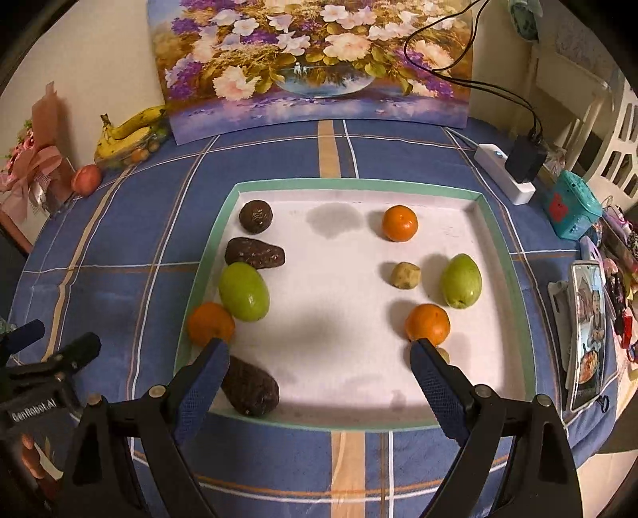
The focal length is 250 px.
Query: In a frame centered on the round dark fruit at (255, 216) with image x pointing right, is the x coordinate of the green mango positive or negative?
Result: positive
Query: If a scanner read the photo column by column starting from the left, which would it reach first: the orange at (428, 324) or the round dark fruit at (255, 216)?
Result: the round dark fruit
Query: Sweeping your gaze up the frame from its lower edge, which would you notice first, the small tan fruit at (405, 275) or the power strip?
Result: the small tan fruit
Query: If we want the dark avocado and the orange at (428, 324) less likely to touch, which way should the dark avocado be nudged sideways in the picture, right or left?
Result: left
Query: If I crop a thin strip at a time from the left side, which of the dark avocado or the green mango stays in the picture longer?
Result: the green mango
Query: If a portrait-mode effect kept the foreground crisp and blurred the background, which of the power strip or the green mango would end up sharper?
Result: the green mango
